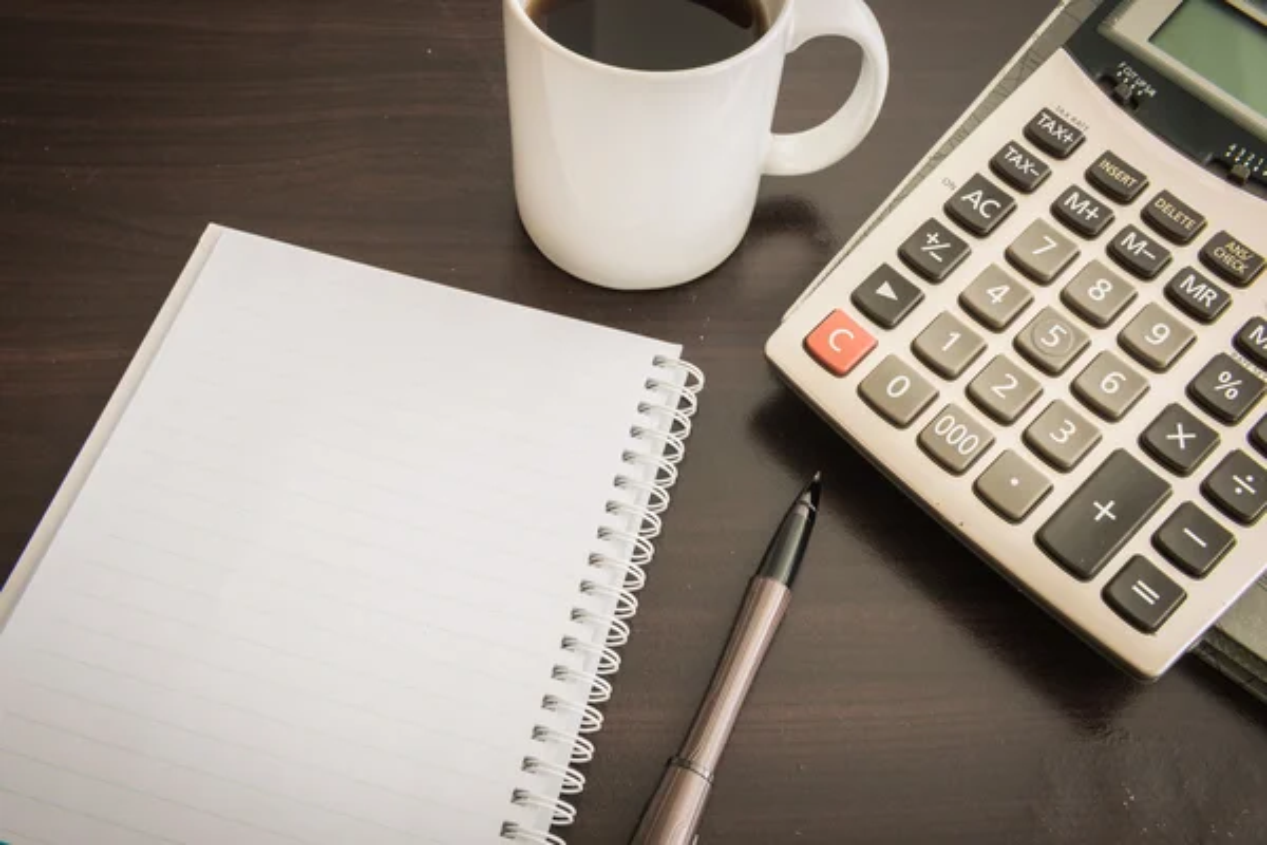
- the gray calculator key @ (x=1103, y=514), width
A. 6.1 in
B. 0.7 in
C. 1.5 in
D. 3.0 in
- B. 0.7 in
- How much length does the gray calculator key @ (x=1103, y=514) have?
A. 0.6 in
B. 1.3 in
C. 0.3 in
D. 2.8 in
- B. 1.3 in
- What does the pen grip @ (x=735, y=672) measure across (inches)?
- 0.4 in
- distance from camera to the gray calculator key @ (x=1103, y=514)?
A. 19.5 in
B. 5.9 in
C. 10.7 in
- A. 19.5 in
